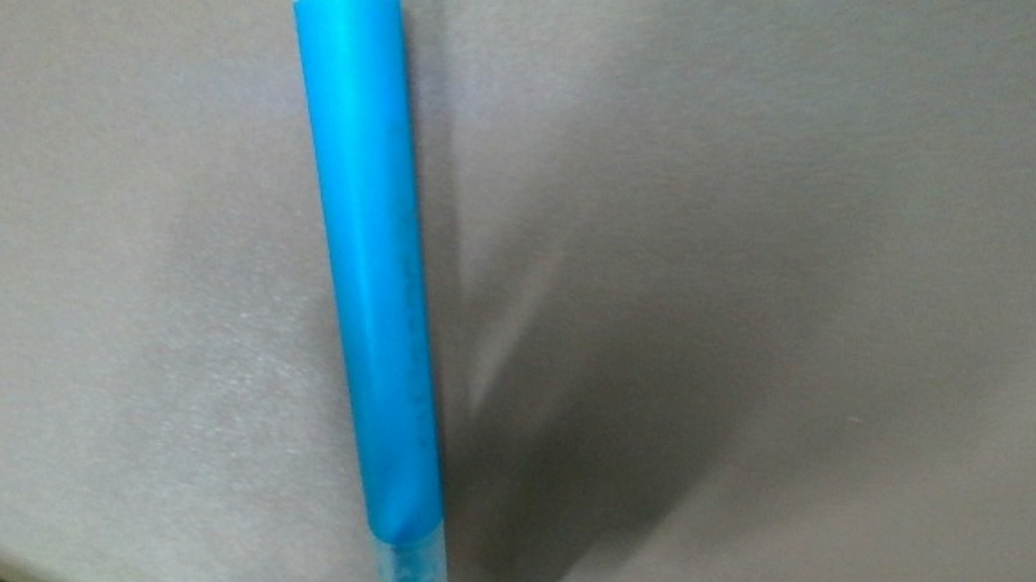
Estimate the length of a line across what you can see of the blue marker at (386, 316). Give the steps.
Physical span ≈ 1.4 cm
Endpoints: (339, 322), (425, 312)
Apparent span = sqrt((425 - 339)^2 + (322 - 312)^2) = 87 px
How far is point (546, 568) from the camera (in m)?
0.157
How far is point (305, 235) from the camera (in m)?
0.129
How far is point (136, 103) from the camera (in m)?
0.122
